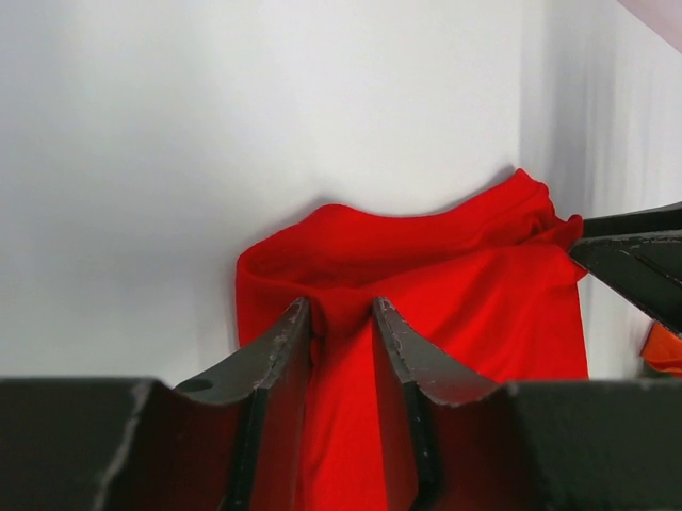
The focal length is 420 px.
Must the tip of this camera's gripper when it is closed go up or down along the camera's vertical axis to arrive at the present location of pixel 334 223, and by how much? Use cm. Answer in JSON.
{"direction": "up", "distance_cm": 3.3}

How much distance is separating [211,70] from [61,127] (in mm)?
50

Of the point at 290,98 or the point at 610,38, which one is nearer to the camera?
the point at 290,98

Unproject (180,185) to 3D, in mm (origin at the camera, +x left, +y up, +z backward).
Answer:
(55, 24, -138)

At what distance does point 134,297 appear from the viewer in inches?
5.19

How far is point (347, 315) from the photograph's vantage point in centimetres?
16.4

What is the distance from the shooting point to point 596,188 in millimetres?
351

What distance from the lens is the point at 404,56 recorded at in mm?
197

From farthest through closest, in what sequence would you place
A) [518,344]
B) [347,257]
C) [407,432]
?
1. [518,344]
2. [347,257]
3. [407,432]

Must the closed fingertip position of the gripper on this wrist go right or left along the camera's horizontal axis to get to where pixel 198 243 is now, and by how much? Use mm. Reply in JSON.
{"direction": "left", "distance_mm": 49}

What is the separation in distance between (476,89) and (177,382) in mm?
214

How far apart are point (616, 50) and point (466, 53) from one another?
0.715ft

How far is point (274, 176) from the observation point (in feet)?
0.525

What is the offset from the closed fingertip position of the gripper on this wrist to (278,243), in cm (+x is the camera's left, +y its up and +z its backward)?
(2.4, 2.4, -1.5)

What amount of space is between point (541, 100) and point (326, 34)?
0.600 feet

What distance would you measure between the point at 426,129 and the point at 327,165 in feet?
0.220

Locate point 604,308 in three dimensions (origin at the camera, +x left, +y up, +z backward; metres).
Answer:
(-0.243, -0.046, -0.385)

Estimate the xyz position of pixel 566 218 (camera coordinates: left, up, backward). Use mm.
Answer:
(-172, 31, -321)

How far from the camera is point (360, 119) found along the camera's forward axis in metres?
0.184

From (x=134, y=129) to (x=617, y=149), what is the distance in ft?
1.311

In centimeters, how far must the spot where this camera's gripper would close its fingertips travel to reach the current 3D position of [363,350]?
3.1

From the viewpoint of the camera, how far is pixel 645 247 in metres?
0.246

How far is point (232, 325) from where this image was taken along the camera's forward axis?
15.4cm

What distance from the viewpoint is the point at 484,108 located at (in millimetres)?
242

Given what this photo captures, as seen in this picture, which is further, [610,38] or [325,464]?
[610,38]

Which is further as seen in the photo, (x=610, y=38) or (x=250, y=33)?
(x=610, y=38)

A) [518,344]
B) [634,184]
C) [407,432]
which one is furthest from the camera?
[634,184]
